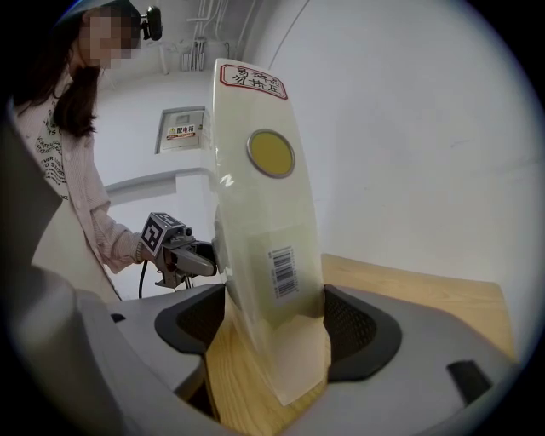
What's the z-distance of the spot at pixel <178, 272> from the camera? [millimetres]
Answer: 220mm
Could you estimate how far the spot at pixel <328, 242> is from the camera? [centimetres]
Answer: 51.7cm
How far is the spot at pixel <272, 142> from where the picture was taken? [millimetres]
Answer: 90mm
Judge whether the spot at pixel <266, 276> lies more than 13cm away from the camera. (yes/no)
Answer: No
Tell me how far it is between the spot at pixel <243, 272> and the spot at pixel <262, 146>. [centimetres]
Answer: 8.9cm
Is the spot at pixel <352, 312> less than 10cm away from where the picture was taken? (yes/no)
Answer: Yes
